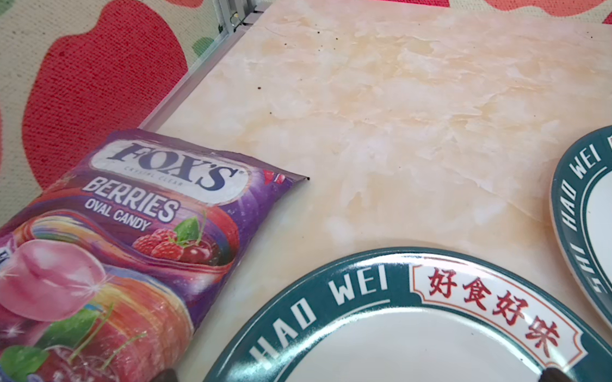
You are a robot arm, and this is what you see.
**Question:** Where along the depth axis is pixel (397,319), counting from the camera?
[A] 16.6 cm [B] 6.7 cm [C] 4.2 cm [D] 10.5 cm
**Answer:** [A] 16.6 cm

**Question:** Identify the one closer to the camera: pixel (365,372) or pixel (210,256).
[A] pixel (210,256) [B] pixel (365,372)
**Answer:** [B] pixel (365,372)

**Question:** Pixel (73,161) — depth?
[A] 31.2 cm [B] 17.1 cm
**Answer:** [A] 31.2 cm

**Question:** distance from camera to the purple packet at pixel (71,288)?
[A] 17.1 cm [B] 9.4 cm
**Answer:** [A] 17.1 cm

**Question:** Tell me how far into the scene pixel (157,331) sits, measured from the camera.
[A] 9.4 cm [B] 15.9 cm
**Answer:** [B] 15.9 cm

**Question:** What's the depth of pixel (351,347) in this frame?
[A] 8.9 cm [B] 16.2 cm
**Answer:** [B] 16.2 cm

**Question:** If you stretched a string from pixel (365,372) straight to the purple packet at pixel (71,288), how long would it be?
[A] 12.8 cm [B] 24.8 cm
**Answer:** [A] 12.8 cm

**Question:** Estimate how far from the lens pixel (348,340) is.
[A] 16.4 cm [B] 25.0 cm
**Answer:** [A] 16.4 cm

